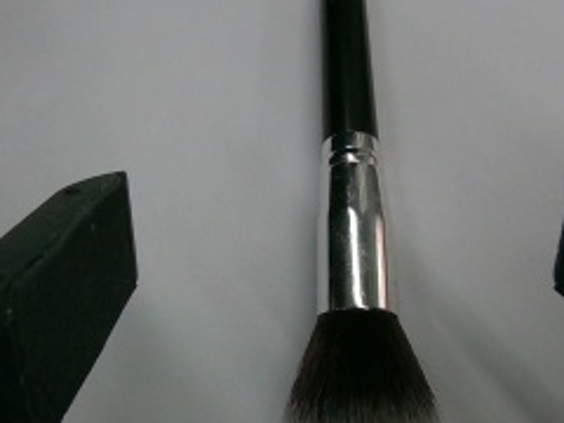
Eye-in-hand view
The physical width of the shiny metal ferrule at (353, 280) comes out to 1.7 cm.
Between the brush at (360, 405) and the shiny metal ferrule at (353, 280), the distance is 2.8 cm.
